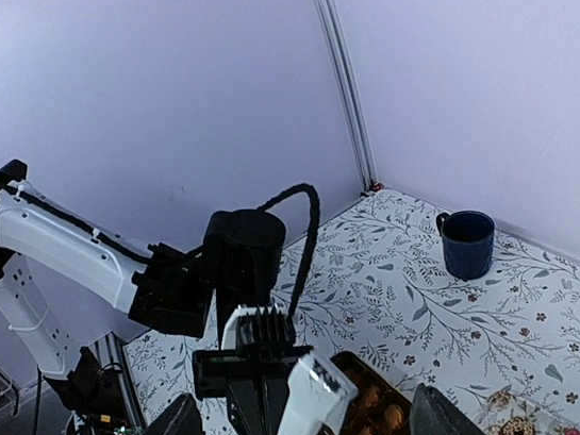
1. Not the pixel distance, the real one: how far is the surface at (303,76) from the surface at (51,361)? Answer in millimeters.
about 724 millimeters
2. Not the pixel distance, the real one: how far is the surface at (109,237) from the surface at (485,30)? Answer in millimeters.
about 597 millimeters
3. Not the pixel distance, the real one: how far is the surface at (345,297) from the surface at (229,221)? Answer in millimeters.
about 357 millimeters
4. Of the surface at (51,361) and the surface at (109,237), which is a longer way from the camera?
the surface at (51,361)
